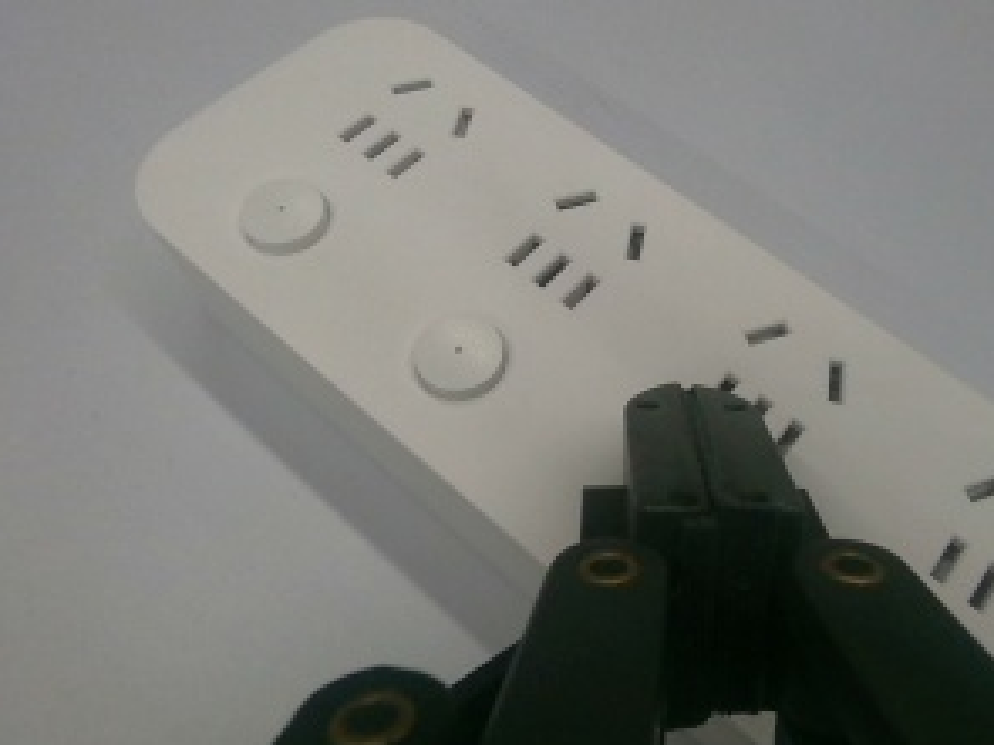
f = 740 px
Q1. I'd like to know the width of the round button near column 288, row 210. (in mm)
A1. Close to 15 millimetres.

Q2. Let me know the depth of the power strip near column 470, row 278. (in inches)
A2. Roughly 4.8 inches from the viewpoint.

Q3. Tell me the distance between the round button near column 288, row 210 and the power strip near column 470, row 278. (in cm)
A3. I get 3.4 centimetres.

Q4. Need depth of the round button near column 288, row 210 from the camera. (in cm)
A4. Maybe 12.5 centimetres.

